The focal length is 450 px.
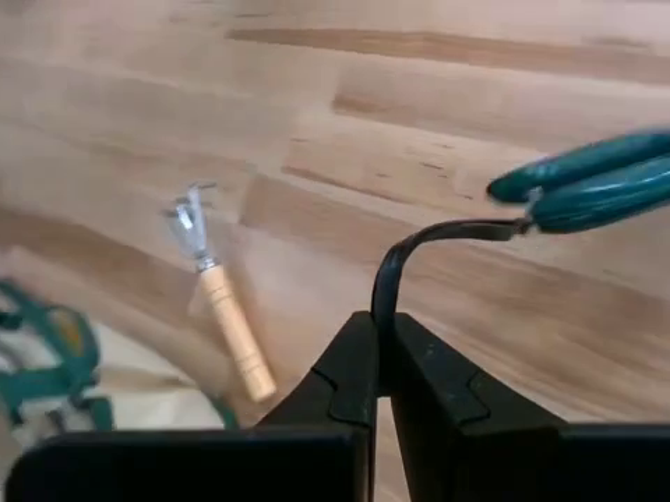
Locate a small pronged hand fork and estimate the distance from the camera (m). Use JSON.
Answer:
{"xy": [224, 314], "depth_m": 0.297}

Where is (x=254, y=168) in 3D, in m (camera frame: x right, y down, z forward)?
(-0.057, -0.060, 0.326)

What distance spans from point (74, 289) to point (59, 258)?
0.120 feet

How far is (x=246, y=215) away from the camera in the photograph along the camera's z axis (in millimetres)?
324

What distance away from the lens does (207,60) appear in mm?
360

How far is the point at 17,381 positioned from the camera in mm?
196

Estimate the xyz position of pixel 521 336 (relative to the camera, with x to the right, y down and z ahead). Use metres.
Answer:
(0.098, 0.045, 0.234)

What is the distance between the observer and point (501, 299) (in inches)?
9.49

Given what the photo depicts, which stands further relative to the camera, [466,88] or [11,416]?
[466,88]

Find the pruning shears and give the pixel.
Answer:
[627,159]

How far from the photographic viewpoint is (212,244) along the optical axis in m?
0.333

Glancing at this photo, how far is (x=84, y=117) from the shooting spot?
0.418 metres

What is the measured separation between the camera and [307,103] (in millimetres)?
313

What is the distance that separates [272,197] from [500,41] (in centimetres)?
17.2

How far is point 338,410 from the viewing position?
0.198ft

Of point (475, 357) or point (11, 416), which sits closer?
point (11, 416)

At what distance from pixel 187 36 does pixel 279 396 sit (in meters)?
0.297

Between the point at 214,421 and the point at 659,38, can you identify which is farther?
the point at 214,421
